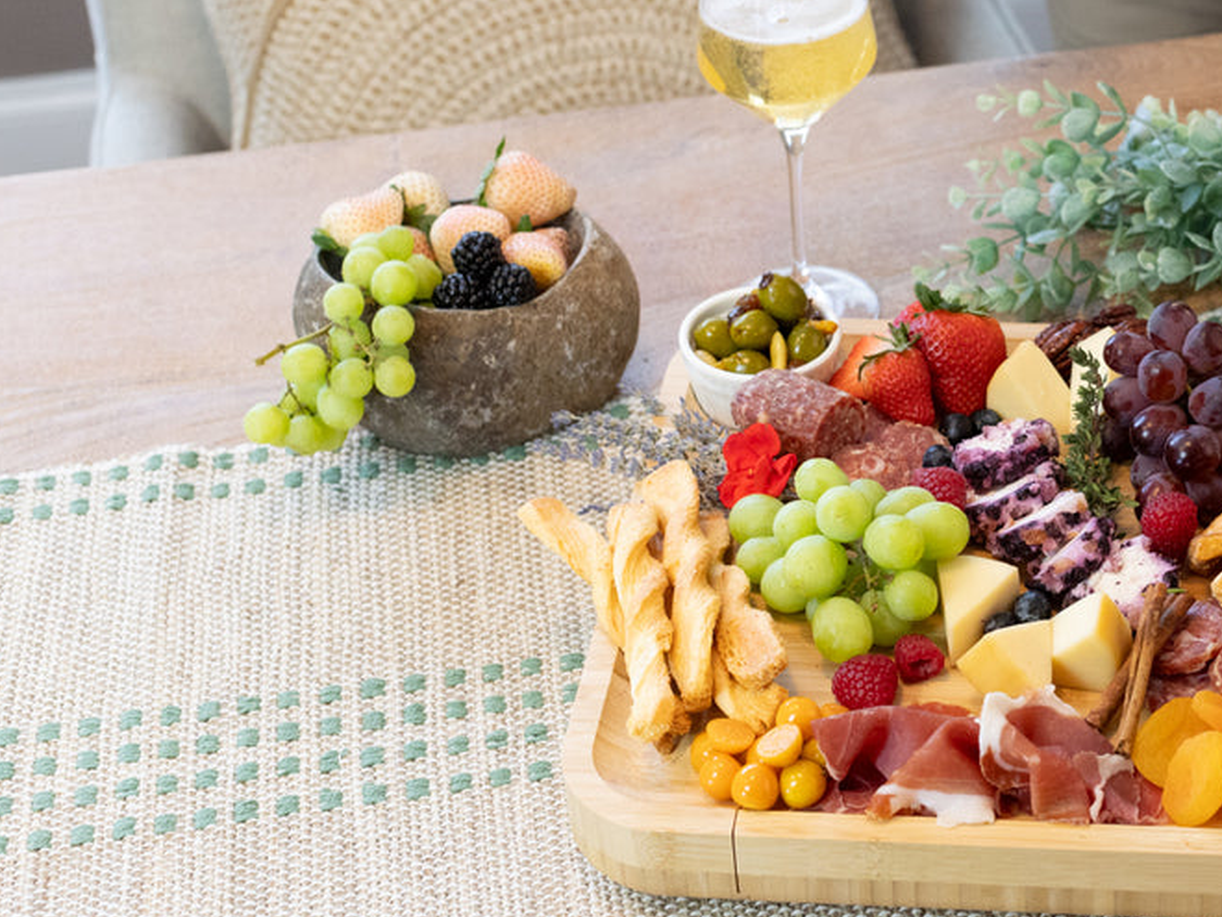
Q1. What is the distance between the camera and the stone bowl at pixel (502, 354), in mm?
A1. 1433mm.

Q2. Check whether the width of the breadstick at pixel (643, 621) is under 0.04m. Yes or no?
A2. Yes.

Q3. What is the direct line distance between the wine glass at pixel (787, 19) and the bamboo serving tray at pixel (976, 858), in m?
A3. 0.494m.

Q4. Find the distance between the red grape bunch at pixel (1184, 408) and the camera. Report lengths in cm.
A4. 136.8cm.

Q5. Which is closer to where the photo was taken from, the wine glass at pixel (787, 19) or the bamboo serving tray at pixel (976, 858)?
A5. The bamboo serving tray.

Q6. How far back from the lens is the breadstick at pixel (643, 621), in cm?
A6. 128.7cm.

